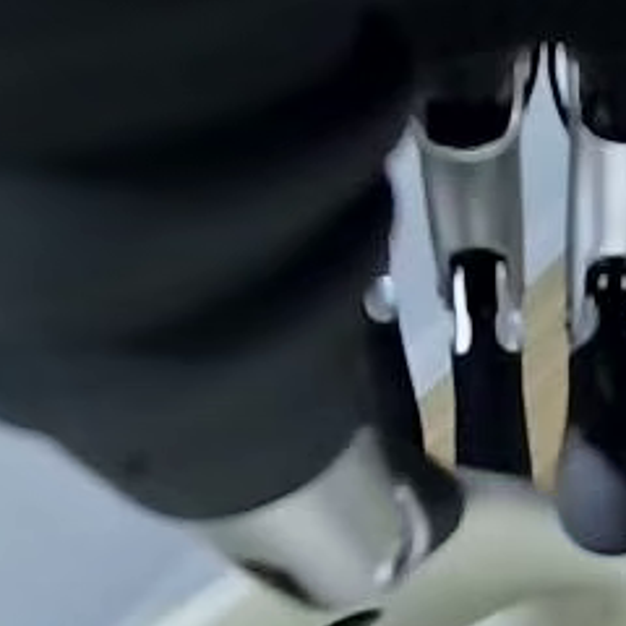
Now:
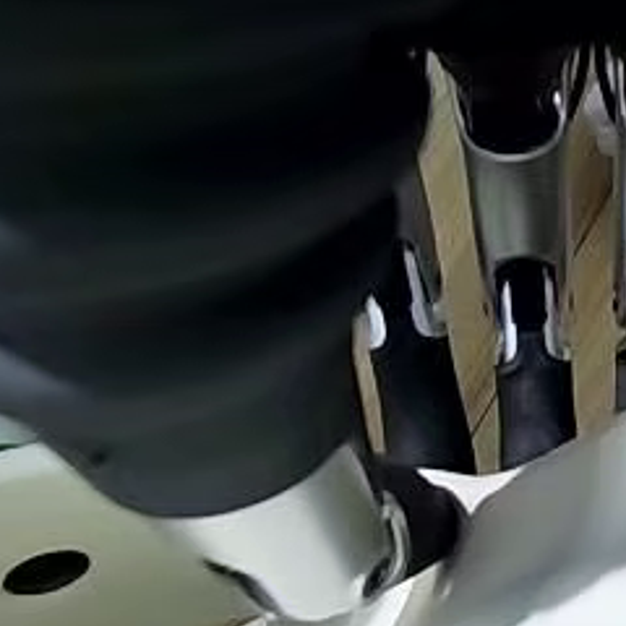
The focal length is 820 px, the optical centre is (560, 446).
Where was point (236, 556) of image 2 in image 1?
on the gripper
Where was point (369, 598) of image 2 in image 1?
on the gripper
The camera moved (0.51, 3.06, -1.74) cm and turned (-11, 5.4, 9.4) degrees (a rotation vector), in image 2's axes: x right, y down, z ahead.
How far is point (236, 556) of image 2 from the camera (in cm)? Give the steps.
Same point in image 1: it moves with the camera, so can't triangulate
Depth by eye ~ 8.7 cm
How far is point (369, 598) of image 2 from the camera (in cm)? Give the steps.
Same point in image 1: it moves with the camera, so can't triangulate
Depth by eye ~ 10.5 cm
